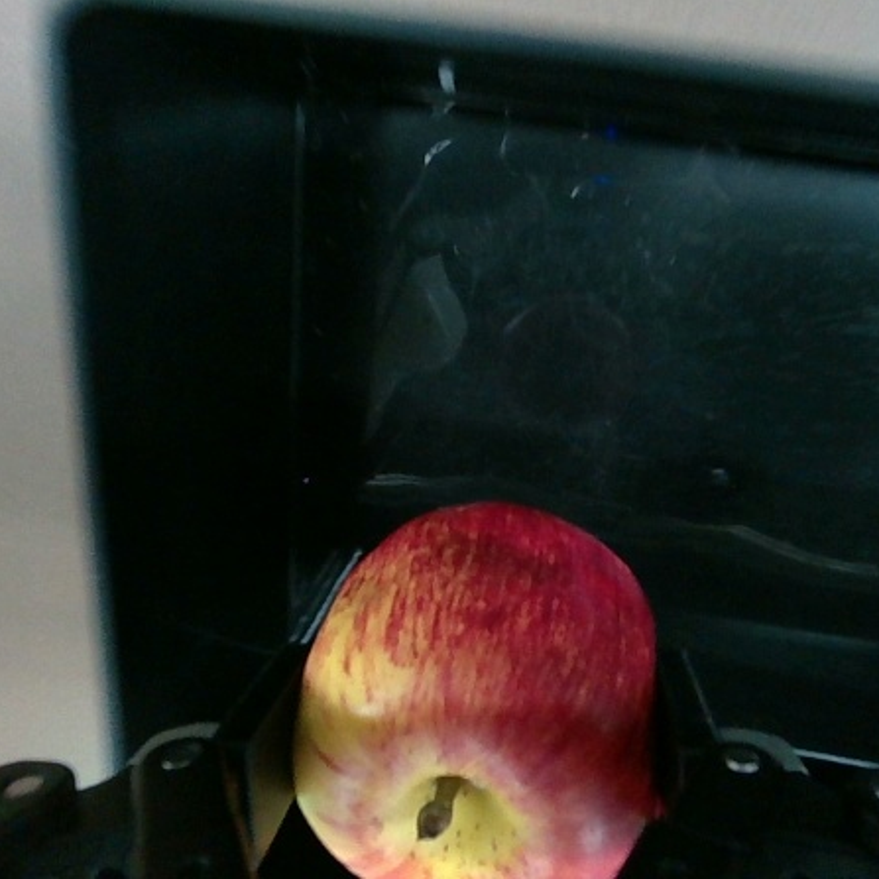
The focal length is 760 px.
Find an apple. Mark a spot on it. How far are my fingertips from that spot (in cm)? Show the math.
Where the fingertips would meet: at (481, 703), depth ≈ 16.4 cm
Apple: at (476, 695), depth ≈ 12.3 cm
Forward = object depth - fingertip depth = 12.3 - 16.4 = -4.1 cm
Right of the fingertips ≈ 0.2 cm
Down from the fingertips ≈ -1.7 cm
Total distance = √(forward² + right² + down²) = √((-4.1)² + 0.2² + (-1.7)²) = 4.4 cm
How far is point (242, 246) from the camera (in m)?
0.217
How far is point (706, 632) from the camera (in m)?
0.283
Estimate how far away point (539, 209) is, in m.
0.237
